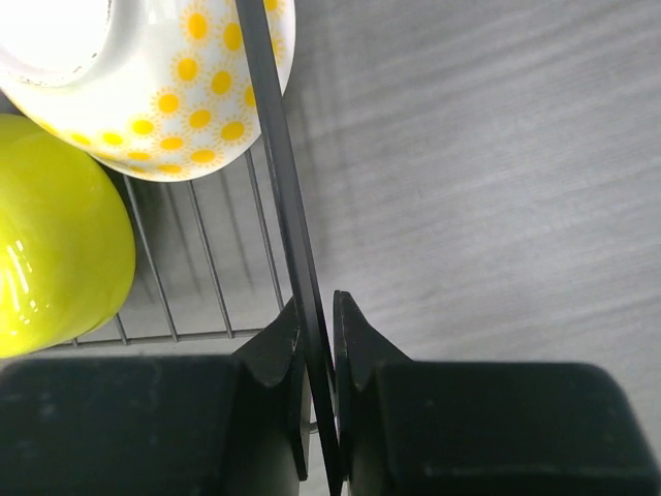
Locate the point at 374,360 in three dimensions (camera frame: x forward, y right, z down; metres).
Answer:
(0.081, 0.008, 0.023)

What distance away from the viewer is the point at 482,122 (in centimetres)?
19.4

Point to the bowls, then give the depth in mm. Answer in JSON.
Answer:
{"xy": [176, 93], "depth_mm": 127}

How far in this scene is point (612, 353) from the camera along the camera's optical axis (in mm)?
227

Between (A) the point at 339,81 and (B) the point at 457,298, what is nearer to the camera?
(A) the point at 339,81

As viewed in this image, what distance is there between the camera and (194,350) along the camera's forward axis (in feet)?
0.796

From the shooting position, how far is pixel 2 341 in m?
0.154

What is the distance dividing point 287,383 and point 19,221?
132mm

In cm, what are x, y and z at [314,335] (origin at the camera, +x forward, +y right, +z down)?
(9.2, -0.4, 2.0)

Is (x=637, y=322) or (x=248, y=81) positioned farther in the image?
(x=637, y=322)

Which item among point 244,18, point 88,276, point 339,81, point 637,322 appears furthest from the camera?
point 637,322

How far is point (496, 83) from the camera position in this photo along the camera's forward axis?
0.189m

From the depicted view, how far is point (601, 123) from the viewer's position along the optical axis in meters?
0.191

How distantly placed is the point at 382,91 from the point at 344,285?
0.336 feet

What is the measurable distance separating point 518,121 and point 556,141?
0.069 feet

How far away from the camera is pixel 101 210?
17.3 centimetres

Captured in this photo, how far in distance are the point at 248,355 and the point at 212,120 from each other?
0.287ft

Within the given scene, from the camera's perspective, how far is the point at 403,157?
202 millimetres
